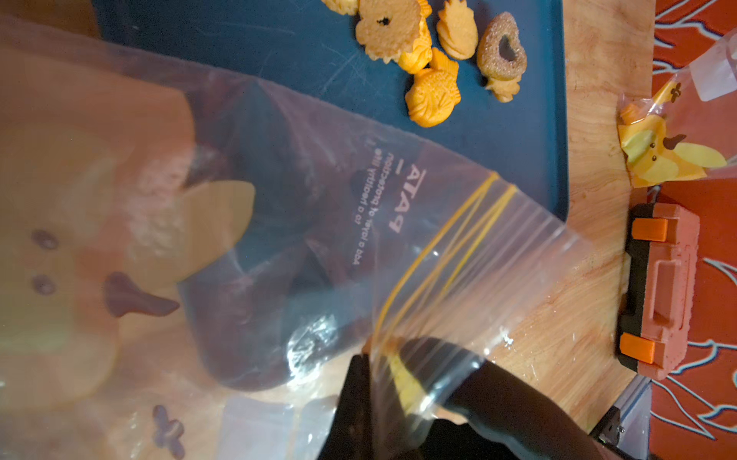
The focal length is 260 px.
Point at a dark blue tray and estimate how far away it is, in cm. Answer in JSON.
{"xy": [288, 42], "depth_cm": 14.8}
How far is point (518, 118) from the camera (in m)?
0.26
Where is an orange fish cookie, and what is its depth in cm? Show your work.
Position in the image: (433, 96)
Opposite edges: (414, 78), (456, 105)
Size in pixels = √((456 - 414)² + (105 - 78)²) = 50 px
Actual size ≈ 3.6 cm
Depth = focal length · actual size / size in pixels = 260 · 3.6 / 50 = 18.7 cm
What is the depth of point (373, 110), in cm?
17.7
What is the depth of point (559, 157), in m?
0.31
